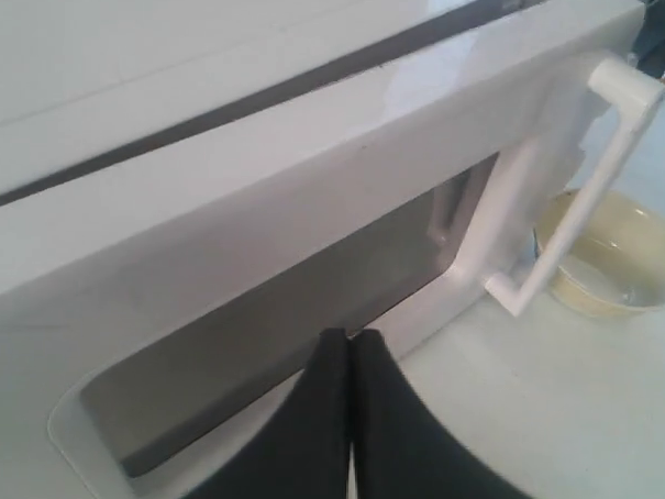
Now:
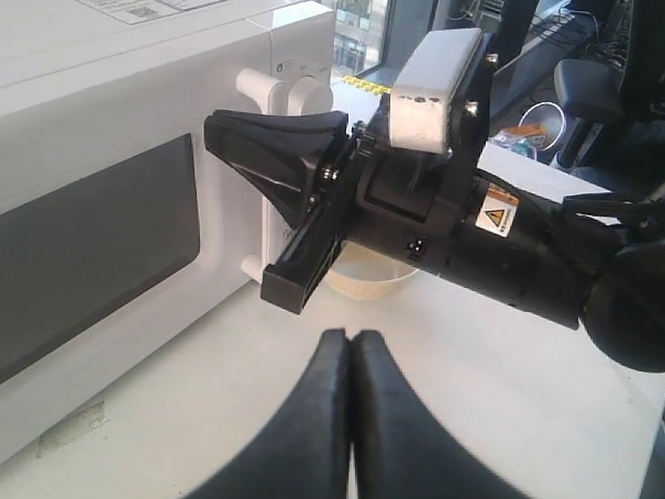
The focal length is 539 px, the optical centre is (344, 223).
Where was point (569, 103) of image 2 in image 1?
out of view
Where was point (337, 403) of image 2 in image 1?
on the gripper
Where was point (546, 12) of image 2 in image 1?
out of view
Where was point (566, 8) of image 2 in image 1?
out of view
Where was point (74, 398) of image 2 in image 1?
hidden
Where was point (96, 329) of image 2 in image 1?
hidden
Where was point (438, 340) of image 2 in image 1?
out of view
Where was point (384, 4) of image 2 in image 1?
out of view
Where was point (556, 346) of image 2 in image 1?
out of view
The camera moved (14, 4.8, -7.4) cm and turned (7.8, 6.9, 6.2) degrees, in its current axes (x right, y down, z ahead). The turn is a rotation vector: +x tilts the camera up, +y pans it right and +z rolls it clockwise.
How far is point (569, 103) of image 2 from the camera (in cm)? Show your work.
In image 1: out of view, so can't triangulate
Depth by eye ~ 89.0 cm
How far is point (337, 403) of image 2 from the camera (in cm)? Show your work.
In image 1: it moves with the camera, so can't triangulate
Depth by eye ~ 8.6 cm
